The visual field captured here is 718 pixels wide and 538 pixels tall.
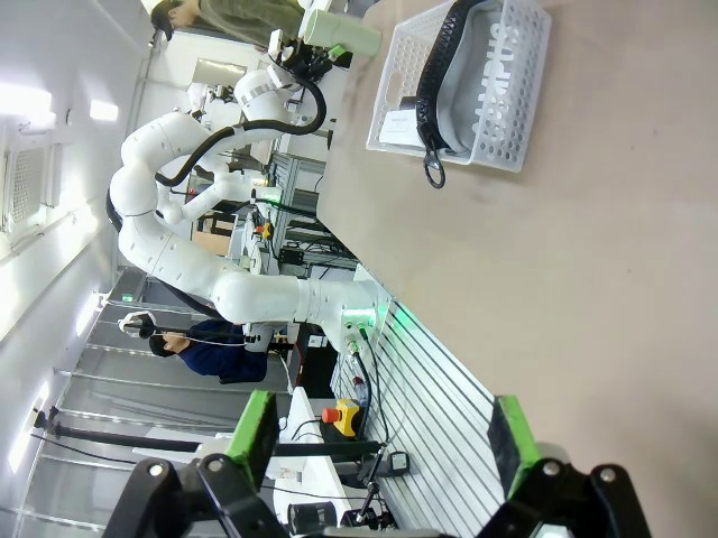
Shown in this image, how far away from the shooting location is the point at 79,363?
3138mm

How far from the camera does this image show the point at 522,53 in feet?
1.152

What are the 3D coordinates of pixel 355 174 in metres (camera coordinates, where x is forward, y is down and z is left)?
(0.848, -0.220, 0.010)

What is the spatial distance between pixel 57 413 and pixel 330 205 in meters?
3.104

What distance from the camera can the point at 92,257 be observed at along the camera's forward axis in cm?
356.7

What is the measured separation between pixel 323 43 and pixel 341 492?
103.0cm

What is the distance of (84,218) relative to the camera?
3.109m

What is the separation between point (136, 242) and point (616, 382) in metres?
0.867

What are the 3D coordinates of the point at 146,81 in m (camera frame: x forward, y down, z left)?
(3.865, -2.273, 2.474)

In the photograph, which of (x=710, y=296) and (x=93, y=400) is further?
(x=93, y=400)

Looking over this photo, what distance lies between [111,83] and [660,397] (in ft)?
14.315

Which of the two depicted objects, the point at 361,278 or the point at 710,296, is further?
the point at 361,278

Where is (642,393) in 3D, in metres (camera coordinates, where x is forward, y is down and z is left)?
(0.245, 0.088, -0.213)

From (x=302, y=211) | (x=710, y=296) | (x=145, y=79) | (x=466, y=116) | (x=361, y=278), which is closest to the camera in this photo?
(x=710, y=296)

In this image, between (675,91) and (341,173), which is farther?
(341,173)

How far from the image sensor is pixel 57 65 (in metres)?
2.018

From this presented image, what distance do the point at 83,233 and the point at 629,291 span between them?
4.009 m

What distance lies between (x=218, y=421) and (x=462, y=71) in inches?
141.74

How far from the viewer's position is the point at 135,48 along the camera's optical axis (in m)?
3.414

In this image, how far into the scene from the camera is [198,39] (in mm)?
3840

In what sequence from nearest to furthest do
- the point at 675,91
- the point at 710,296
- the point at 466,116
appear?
the point at 710,296 < the point at 675,91 < the point at 466,116

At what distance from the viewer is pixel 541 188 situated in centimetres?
37.0

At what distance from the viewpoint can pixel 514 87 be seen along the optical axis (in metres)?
0.363
